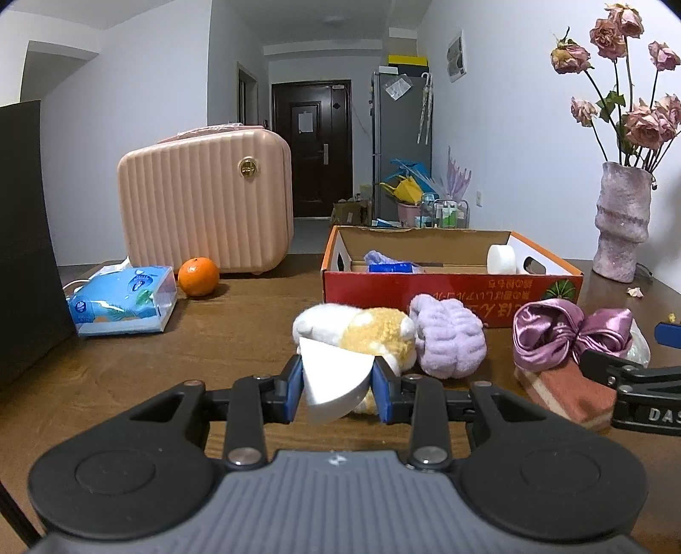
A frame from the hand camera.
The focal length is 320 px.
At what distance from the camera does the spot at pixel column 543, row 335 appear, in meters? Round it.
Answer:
0.2
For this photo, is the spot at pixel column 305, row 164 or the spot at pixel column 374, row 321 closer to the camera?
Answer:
spot at pixel column 374, row 321
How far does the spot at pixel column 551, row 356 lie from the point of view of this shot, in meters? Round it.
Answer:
0.2
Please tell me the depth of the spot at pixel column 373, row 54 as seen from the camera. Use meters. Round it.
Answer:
3.8
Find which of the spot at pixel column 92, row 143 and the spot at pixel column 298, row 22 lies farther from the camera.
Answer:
spot at pixel column 298, row 22
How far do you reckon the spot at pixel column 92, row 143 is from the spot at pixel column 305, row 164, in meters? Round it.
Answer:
3.1
